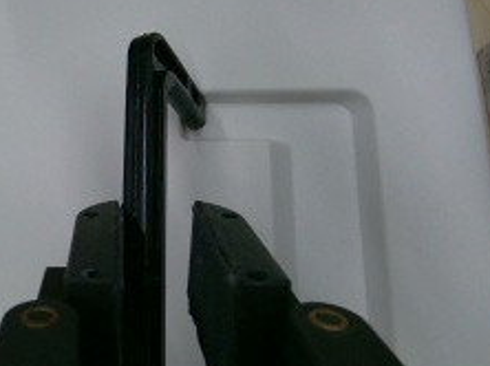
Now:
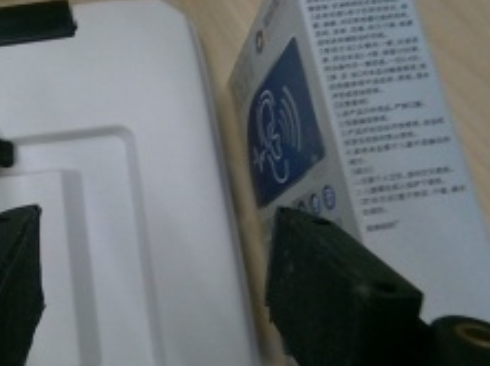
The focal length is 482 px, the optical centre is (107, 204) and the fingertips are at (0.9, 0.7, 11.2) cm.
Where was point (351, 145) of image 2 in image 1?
out of view
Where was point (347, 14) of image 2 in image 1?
out of view
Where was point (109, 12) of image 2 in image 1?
out of view
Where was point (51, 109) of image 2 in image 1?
[261, 60]
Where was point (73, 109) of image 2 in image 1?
[291, 63]
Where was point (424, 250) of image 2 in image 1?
out of view
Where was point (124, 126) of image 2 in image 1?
[359, 92]
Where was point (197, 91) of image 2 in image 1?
[465, 53]
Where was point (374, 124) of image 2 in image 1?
out of view
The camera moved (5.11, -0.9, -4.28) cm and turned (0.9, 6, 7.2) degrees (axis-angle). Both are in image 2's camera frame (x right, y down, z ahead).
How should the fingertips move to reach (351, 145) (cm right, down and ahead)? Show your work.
In image 1: out of view, so can't triangulate
Depth by eye ≈ 13.5 cm
Right of the camera = (x - centre x) × depth / focal length = (351 - 107) × 13.5 / 482 = 6.8 cm
Down from the camera = (y - centre y) × depth / focal length = (145 - 204) × 13.5 / 482 = -1.7 cm
From the fingertips = (right, down, depth) - fingertips = (6.8, -1.7, 13.5) - (0.9, 0.7, 11.2) = (5.9, -2.4, 2.3) cm
Between the fingers? no
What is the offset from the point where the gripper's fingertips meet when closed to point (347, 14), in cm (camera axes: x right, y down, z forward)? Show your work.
In image 1: out of view, so can't triangulate
Depth by eye ≈ 14.4 cm
Right of the camera ≈ 7.3 cm
Down from the camera ≈ -5.8 cm
From the fingertips = (right, down, depth) - fingertips = (7.3, -5.8, 14.4) - (0.9, 0.7, 11.2) = (6.4, -6.5, 3.2) cm
Between the fingers? no
